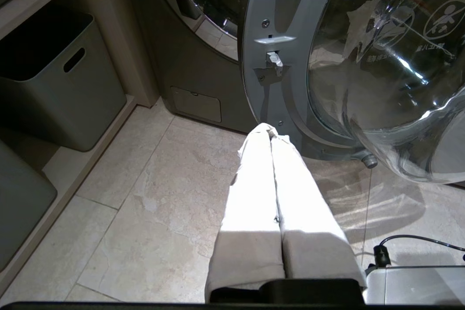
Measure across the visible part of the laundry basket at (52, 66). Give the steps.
True span ≈ 38.2 cm
Endpoints: (28, 133), (72, 11)
Span in pixels = √((72 - 28)² + (133 - 11)²) = 130 px
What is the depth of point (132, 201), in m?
0.864
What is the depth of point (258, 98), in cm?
36.4
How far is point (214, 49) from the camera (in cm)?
70.9
